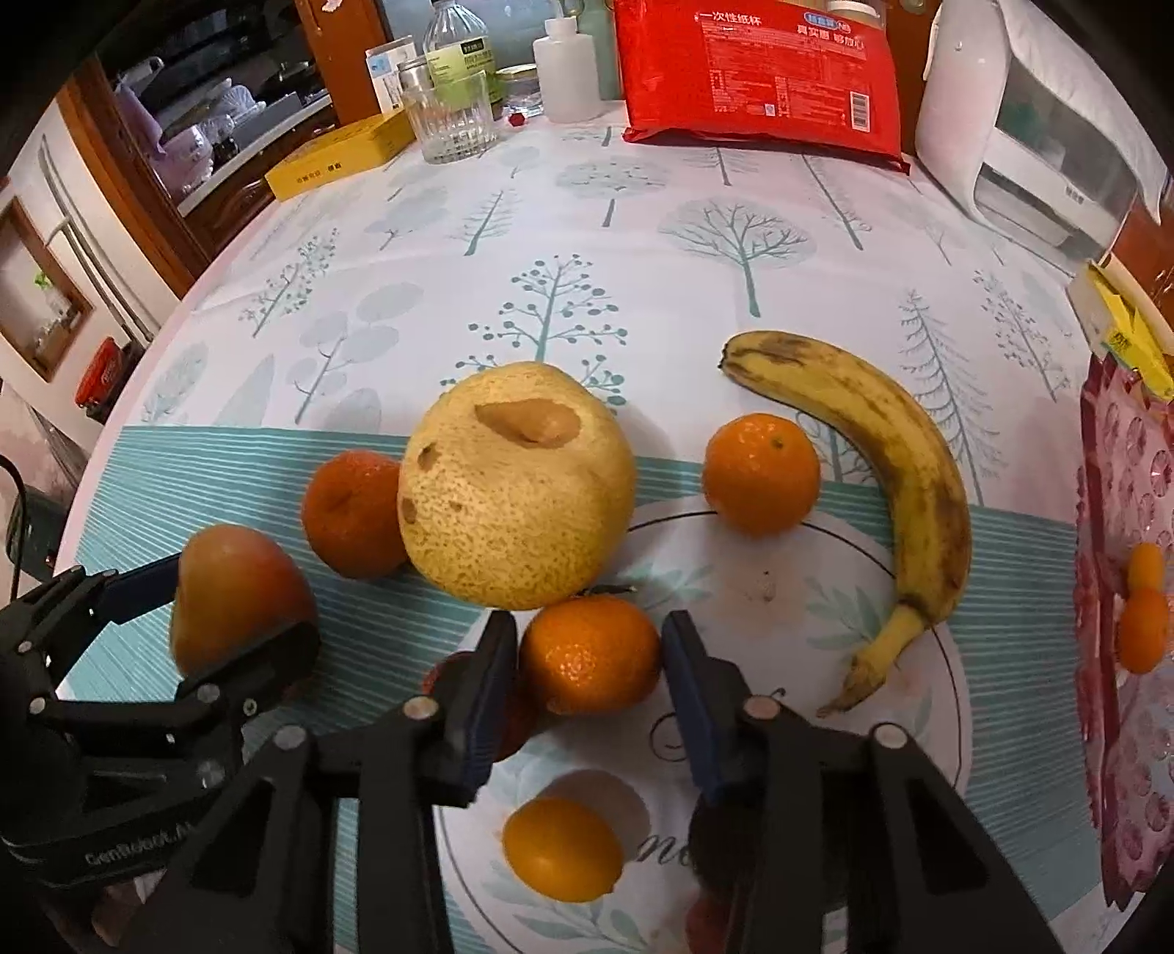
(1) Of the two, the white plate at (793, 610) and the mandarin at (591, 654), which one is farther back?
Solution: the white plate
(2) Which is the more faraway one, the banana at (881, 455) or the big yellow pear at (514, 484)?
Solution: the banana
(3) I'd like to know the distance between the big yellow pear at (514, 484) and the white plate at (793, 610). A rough figure will do. Spell it out.
Solution: four inches
(4) Can the hand, opened 3 inches, get around the mandarin at (591, 654)?
Solution: yes
